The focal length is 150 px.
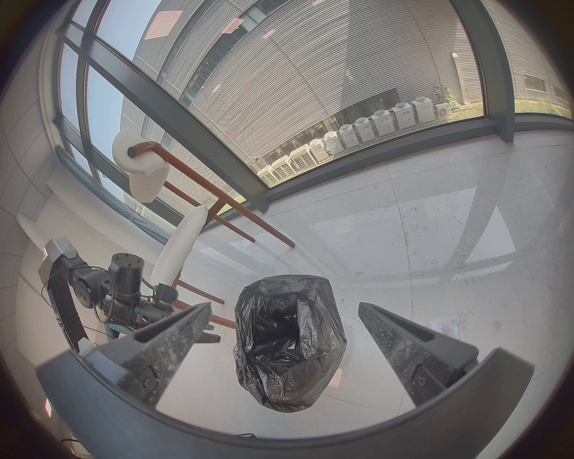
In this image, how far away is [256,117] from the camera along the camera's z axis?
69.2 cm

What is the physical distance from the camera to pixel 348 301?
0.445 metres

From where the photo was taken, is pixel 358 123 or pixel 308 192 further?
pixel 308 192

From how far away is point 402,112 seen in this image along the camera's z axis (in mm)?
477

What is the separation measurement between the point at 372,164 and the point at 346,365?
2.682ft

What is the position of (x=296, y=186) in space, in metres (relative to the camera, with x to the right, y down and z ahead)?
(0.068, -0.262, 0.910)

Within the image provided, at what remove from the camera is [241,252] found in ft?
3.306

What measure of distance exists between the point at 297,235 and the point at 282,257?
131 mm

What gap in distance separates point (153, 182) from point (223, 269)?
2.433ft

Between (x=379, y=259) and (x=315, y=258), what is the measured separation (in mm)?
247

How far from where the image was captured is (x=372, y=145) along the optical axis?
64.9cm

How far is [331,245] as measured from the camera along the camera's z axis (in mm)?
603

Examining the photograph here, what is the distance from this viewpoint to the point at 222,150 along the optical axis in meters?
0.852

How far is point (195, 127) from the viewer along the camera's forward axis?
28.18 inches

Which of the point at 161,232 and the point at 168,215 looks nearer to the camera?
the point at 168,215

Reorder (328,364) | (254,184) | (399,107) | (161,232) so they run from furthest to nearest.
(161,232)
(254,184)
(399,107)
(328,364)

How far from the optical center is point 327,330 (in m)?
0.227

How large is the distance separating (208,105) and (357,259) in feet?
3.417

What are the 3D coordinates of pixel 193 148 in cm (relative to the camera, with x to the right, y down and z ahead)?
(-50.5, -44.9, 72.5)

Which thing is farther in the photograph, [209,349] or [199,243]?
[199,243]

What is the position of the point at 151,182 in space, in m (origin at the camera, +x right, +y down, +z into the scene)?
(-0.520, -0.185, 0.473)

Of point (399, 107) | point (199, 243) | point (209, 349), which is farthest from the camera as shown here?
point (199, 243)

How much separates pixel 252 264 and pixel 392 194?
0.779 meters
